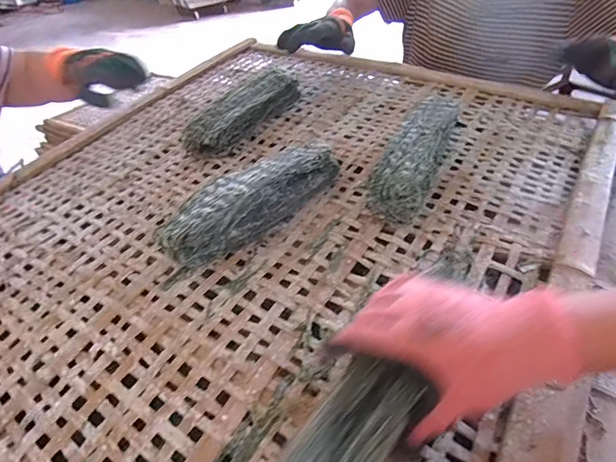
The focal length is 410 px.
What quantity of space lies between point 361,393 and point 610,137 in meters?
0.559

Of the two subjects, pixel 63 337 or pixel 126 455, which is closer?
pixel 126 455

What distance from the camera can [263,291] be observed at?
1.359 ft

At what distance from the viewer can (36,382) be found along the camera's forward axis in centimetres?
36.5

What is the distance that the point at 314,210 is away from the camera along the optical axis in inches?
19.69

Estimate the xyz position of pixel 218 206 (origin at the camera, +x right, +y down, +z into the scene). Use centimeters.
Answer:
(-9.4, -2.6, 42.6)

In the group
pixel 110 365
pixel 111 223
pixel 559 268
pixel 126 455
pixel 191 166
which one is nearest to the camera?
pixel 126 455

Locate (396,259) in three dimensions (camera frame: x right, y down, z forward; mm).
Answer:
(95, 31, 438)

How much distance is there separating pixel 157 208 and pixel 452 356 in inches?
16.04

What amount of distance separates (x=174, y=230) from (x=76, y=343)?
0.138 meters

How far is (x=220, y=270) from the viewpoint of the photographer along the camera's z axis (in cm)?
44.1

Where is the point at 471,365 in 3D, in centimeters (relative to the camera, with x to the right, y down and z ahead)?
(9.8, 8.1, 24.7)

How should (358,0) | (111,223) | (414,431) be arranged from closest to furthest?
1. (414,431)
2. (111,223)
3. (358,0)

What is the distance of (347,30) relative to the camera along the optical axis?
0.702 meters

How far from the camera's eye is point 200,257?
43.0 cm

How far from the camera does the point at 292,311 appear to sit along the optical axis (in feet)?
1.288

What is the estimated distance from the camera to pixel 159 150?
64.1cm

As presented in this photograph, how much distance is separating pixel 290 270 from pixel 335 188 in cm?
14.8

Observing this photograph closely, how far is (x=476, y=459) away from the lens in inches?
11.54

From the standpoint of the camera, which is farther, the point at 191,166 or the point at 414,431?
the point at 191,166

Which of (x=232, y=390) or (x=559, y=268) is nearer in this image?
(x=232, y=390)

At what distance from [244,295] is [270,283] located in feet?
0.095

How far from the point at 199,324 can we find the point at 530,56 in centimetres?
82.9
